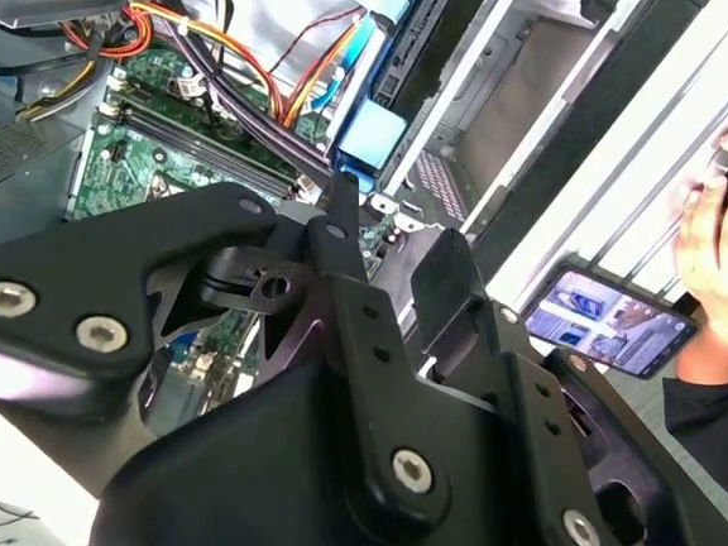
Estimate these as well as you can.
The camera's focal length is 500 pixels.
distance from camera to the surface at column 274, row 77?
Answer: 36.1 centimetres
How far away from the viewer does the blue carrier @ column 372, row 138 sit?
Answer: 22.9 centimetres
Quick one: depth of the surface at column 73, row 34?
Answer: 29.2 centimetres
